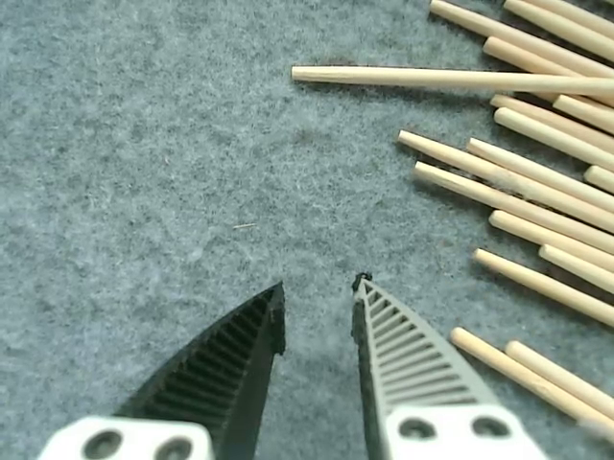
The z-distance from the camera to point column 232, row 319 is 11 cm.
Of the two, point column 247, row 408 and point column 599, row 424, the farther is point column 599, row 424.
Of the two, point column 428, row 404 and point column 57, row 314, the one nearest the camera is point column 428, row 404.
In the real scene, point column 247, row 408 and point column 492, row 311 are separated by 9 cm, point to point.
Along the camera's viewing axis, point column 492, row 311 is 14 cm out.
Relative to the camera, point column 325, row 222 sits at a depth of 15 cm.
